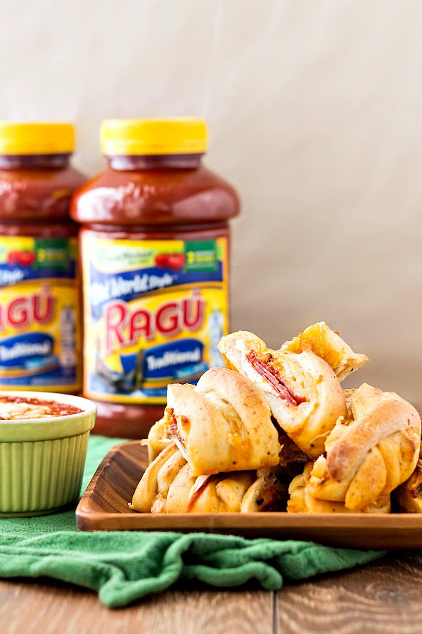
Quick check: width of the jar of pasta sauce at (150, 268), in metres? Close to 0.098 metres.
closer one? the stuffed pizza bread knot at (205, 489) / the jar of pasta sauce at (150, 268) The stuffed pizza bread knot is closer.
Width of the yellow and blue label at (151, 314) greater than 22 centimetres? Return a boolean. False
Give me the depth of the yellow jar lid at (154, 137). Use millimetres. It's roughly 935 millimetres from the lens.
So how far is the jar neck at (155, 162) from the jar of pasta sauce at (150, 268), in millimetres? 72 millimetres or so.
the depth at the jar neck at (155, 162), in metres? It's 0.943 metres away.
